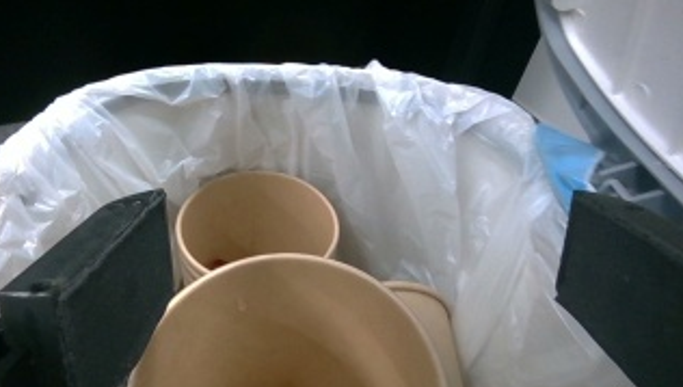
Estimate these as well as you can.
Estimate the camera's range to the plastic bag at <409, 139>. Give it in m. 0.213 meters
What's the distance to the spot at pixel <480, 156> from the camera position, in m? 0.210 meters
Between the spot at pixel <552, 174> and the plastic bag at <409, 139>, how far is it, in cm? 6.5 centimeters
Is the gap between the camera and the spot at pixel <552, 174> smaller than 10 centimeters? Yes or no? no
